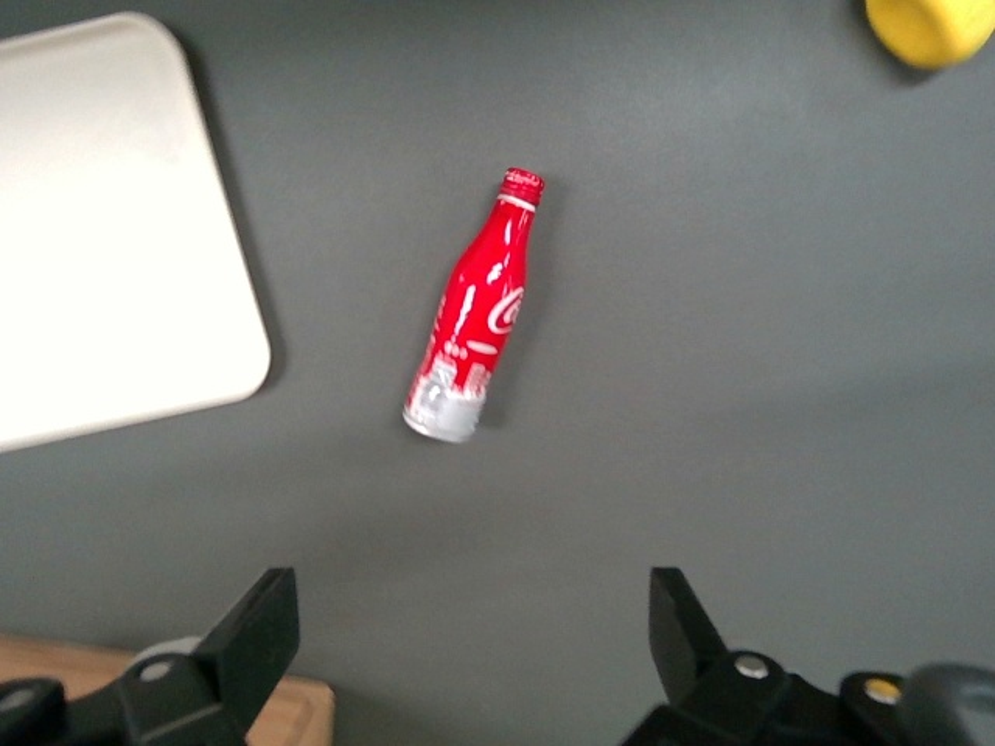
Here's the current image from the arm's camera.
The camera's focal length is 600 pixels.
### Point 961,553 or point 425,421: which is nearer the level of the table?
It's point 961,553.

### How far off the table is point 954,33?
It's 4.5 cm up.

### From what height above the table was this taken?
The camera is at 44.1 cm.

